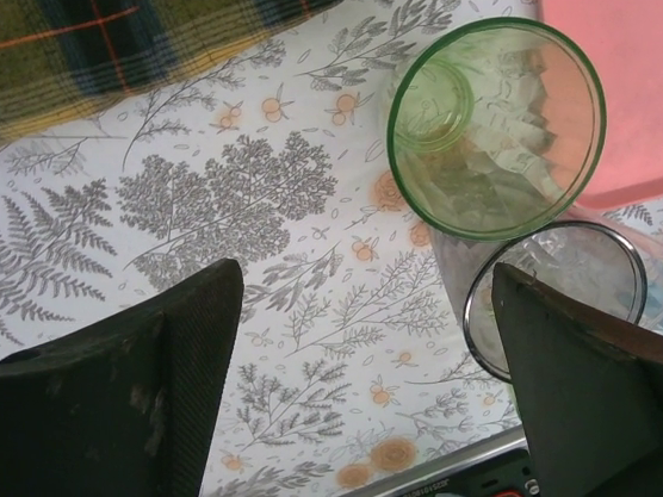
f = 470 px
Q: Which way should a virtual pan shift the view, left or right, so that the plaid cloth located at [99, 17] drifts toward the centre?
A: left
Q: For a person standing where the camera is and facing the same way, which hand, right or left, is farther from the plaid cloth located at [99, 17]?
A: right
